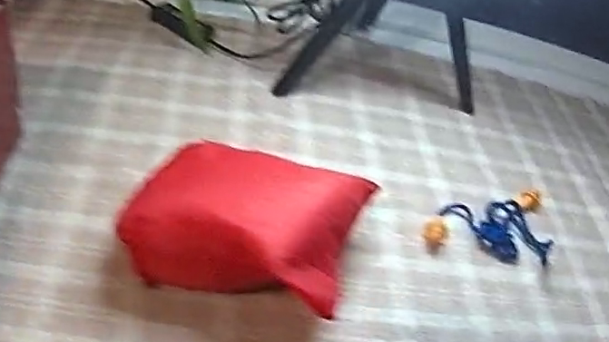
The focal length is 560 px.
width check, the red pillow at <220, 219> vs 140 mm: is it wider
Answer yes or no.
no

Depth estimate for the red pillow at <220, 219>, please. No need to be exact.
Roughly 254 mm from the viewpoint.

